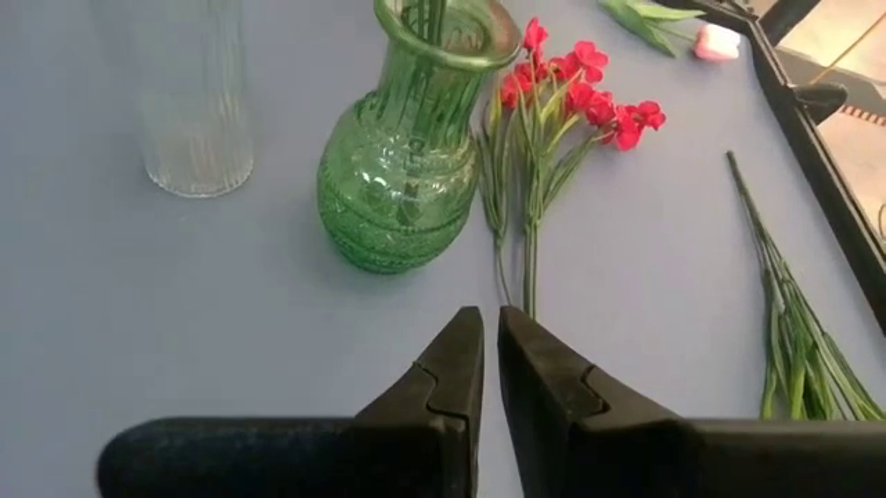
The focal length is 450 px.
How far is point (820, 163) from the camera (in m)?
0.424
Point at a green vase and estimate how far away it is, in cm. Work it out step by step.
Location: (402, 157)
Opposite edges: (346, 110), (476, 149)
Size in the image = sqrt((476 - 346)^2 + (149 - 110)^2) = 136 px
True size ≈ 5.7 cm
Distance from the camera = focal length * true size / size in the image = 450 * 5.7 / 136 = 18.9 cm
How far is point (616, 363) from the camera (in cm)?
25.7
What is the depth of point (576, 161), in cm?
32.8
